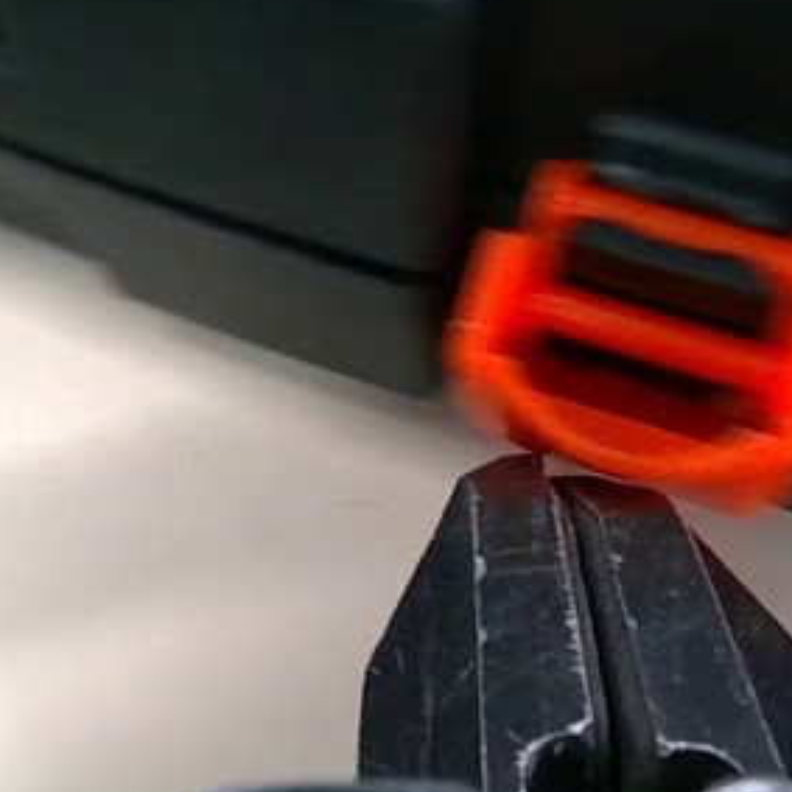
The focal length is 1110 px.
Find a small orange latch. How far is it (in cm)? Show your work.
Position in the image: (659, 342)
Opposite edges: (616, 476), (691, 215)
Apparent size = sqrt((691 - 616)^2 + (476 - 215)^2) = 272 px
Actual size ≈ 2.1 cm
Distance = focal length * actual size / apparent size = 1110 * 2.1 / 272 = 8.6 cm
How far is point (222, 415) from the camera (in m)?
0.13
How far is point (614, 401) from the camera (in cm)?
8.4
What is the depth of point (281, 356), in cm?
13.3
